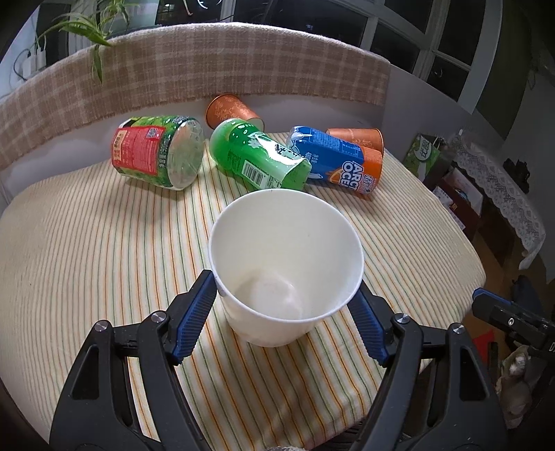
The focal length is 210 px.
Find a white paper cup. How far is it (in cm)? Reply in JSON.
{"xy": [288, 259], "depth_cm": 15.0}
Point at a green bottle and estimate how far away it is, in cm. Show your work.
Location: (243, 151)
Edge pixels: (245, 180), (270, 138)
Size in pixels = √((270 − 245)² + (180 − 138)²) = 49 px
True size ≈ 5.4 cm
Depth = focal length × true size / size in pixels = 210 × 5.4 / 49 = 23.1 cm
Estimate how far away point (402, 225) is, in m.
0.259
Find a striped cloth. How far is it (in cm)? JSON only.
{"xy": [305, 397], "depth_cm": 11.8}
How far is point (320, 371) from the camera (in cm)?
13.4
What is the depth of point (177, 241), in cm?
19.0
